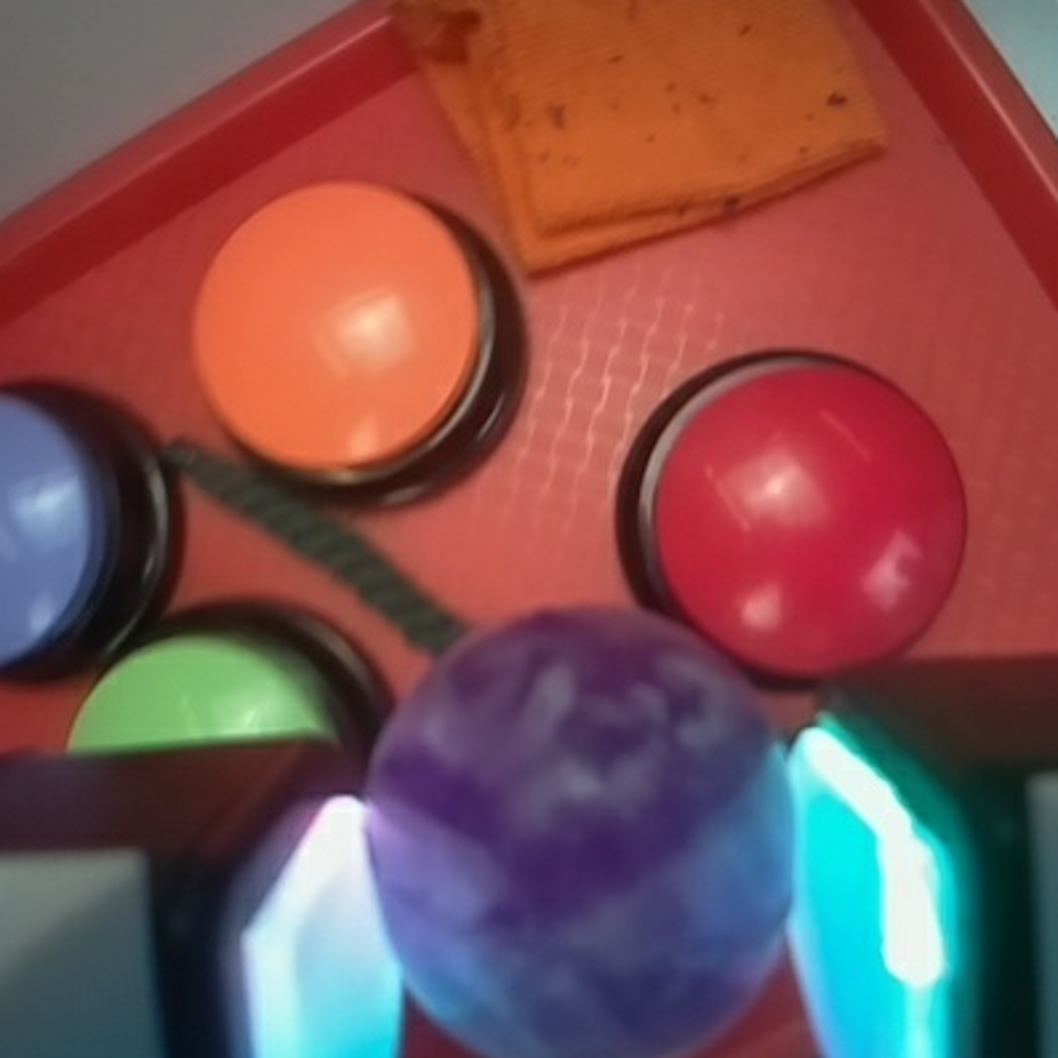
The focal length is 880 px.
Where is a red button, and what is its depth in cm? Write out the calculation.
Pixel: (803, 505)
Endpoints: (672, 419), (936, 609)
Size in pixels = √((936 − 672)² + (609 − 419)²) = 325 px
Real size ≈ 7.9 cm
Distance from the camera = focal length × real size ÷ size in pixels = 880 × 7.9 ÷ 325 = 21.4 cm
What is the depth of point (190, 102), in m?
0.250
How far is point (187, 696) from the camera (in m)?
0.217
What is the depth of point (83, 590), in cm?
22.7
